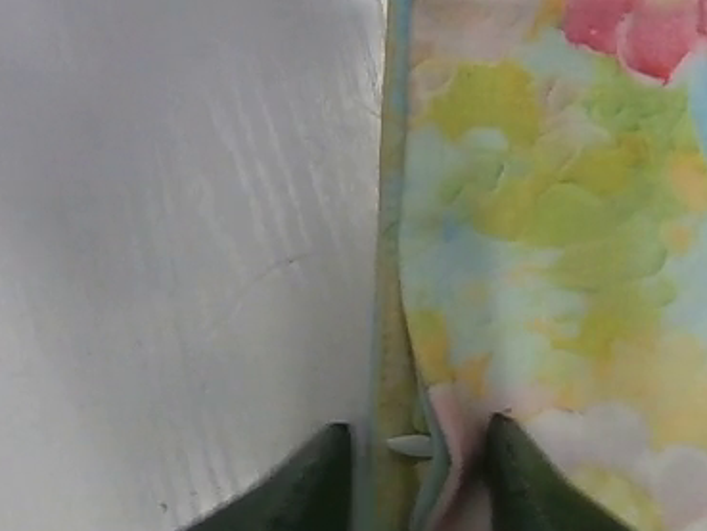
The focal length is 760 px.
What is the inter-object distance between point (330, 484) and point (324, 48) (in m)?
0.079

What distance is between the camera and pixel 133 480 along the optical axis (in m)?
0.150

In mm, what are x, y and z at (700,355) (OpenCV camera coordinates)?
(63, 16, 132)

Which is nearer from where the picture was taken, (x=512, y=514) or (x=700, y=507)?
(x=512, y=514)

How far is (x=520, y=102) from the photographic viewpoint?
137mm

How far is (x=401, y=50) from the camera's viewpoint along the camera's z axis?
140 millimetres

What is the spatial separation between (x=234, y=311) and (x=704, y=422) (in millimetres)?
91

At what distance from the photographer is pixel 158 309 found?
150mm

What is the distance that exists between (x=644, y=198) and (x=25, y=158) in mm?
115

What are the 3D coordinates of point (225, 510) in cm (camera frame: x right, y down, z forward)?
(-1.6, 3.2, 9.7)

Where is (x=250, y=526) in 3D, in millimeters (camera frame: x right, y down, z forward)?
(-12, 31, 91)

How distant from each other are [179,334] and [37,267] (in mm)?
29

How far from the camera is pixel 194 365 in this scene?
149 millimetres

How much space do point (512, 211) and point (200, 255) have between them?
0.059 meters

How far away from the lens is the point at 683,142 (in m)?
0.133

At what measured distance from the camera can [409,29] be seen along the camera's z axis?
140mm

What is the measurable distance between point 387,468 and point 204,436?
37mm

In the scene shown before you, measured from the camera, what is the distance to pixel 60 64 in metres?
0.151

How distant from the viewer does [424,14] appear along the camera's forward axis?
0.140 m

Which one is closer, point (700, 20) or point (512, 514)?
point (512, 514)
